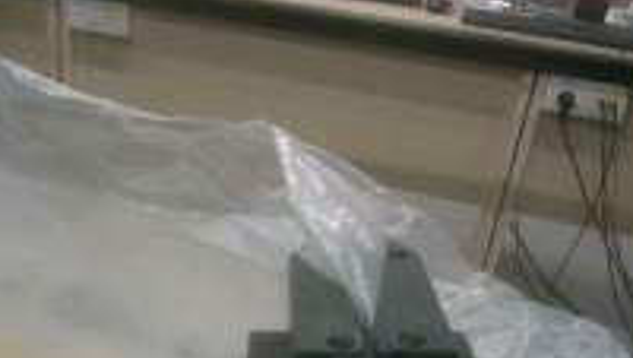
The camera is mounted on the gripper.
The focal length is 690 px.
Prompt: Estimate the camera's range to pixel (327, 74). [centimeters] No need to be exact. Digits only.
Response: 176

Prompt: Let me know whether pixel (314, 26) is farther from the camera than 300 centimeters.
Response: no

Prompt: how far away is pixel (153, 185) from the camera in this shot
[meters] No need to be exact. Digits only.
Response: 0.20

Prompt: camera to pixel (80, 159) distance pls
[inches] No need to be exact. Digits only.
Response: 8

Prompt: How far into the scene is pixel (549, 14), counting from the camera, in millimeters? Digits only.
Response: 1852

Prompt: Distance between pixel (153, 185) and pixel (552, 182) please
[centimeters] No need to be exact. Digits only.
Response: 163

